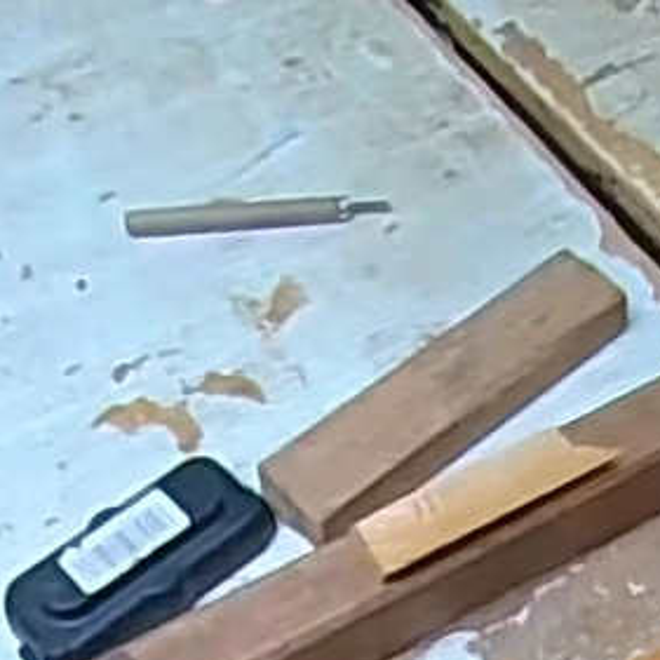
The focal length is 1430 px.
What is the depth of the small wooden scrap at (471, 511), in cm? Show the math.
Edge pixels: (378, 570), (613, 449)
Real size ≈ 9.8 cm
Apparent size = √((613 - 378)² + (570 - 449)²) = 264 px
Depth = focal length × real size / apparent size = 1430 × 9.8 / 264 = 53.1 cm
